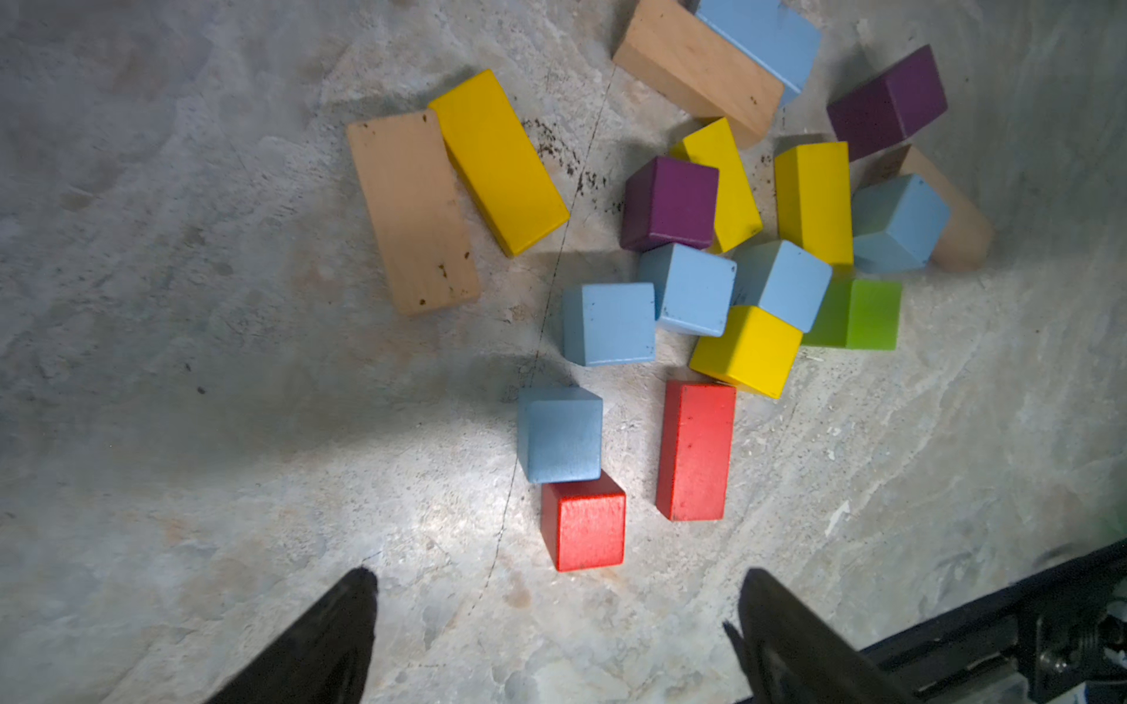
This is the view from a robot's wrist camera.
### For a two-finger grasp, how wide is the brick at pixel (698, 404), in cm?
The brick at pixel (698, 404): about 3.2 cm.

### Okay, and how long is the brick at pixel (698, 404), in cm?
Roughly 6.1 cm at its longest.

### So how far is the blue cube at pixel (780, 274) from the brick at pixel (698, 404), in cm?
6.3 cm

